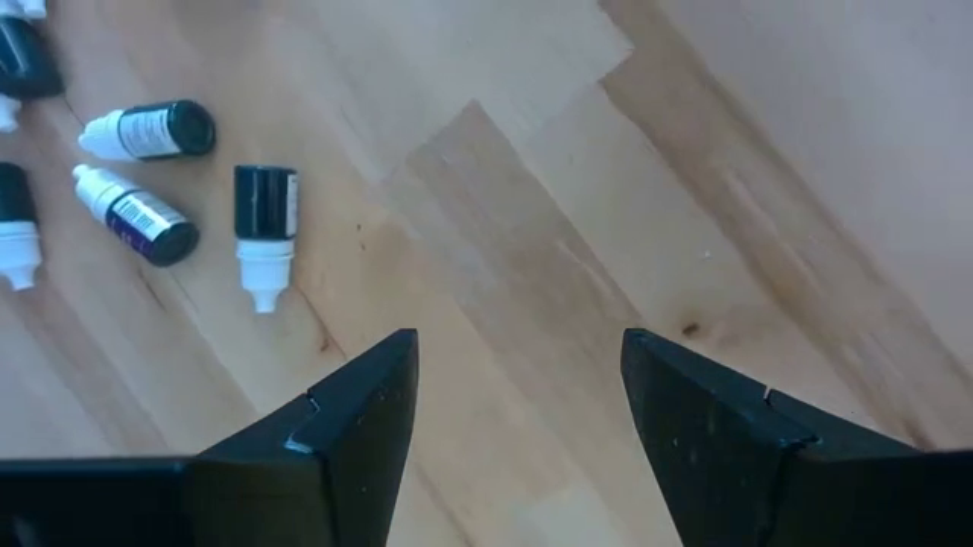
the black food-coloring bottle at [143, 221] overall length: 5 centimetres.
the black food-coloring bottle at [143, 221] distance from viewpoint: 16 centimetres.
